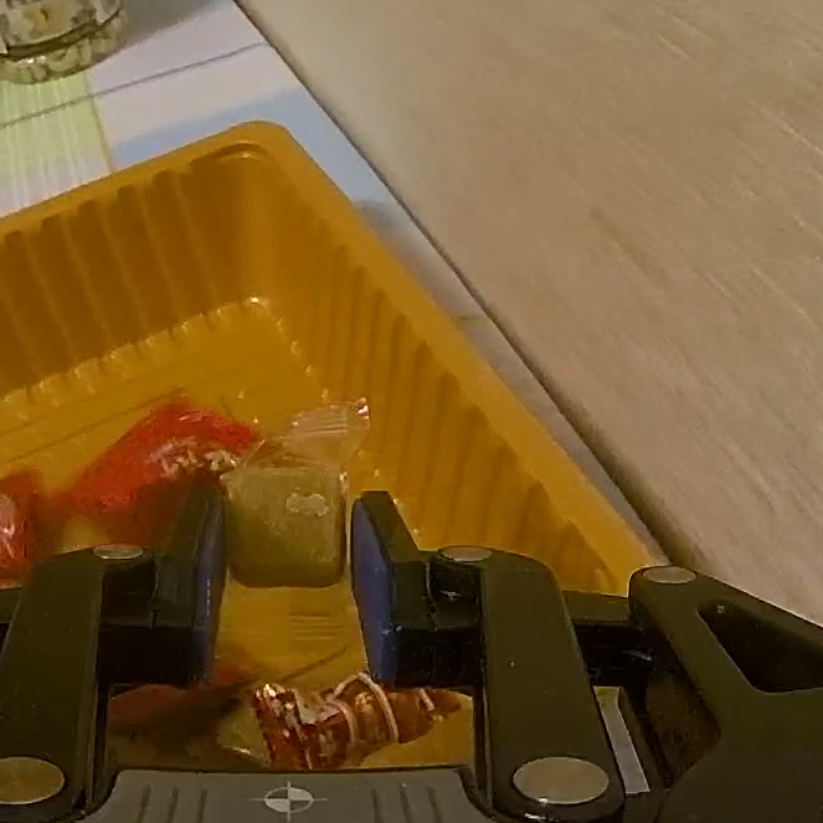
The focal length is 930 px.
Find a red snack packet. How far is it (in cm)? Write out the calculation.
Position in the image: (175, 442)
Endpoints: (100, 526), (214, 412)
Apparent size = sqrt((214 - 100)^2 + (526 - 412)^2) = 161 px
Real size ≈ 5.5 cm
Distance = focal length * real size / apparent size = 930 * 5.5 / 161 = 31.8 cm
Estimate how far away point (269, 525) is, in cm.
13.5
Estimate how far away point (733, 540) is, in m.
0.229
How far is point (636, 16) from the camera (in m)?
0.200
